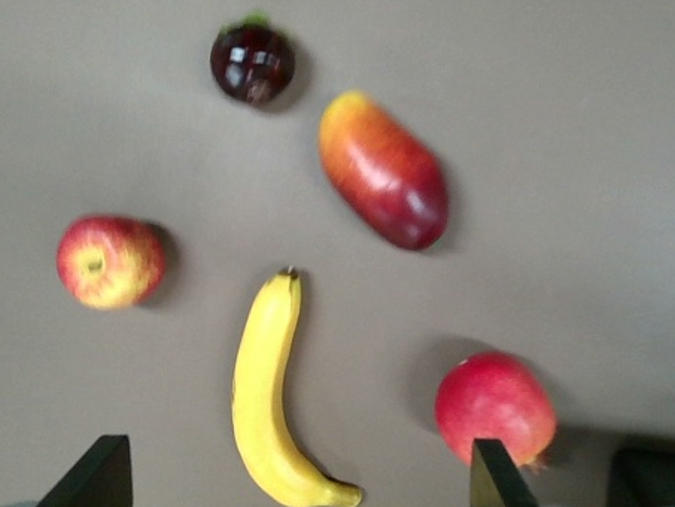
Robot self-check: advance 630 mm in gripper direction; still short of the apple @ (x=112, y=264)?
Nope
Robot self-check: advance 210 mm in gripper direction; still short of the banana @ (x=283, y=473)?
Yep
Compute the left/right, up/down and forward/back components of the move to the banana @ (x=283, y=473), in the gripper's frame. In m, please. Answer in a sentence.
Measured from the fingertips in the end effector's frame, the banana @ (x=283, y=473) lies 0.03 m left, 0.13 m down and 0.26 m forward.
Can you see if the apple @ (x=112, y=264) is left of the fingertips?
Yep
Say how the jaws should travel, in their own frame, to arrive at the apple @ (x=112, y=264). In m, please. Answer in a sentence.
Using the gripper's own axes, the move from the fingertips to the apple @ (x=112, y=264) is 0.15 m left, 0.03 m up and 0.25 m forward.
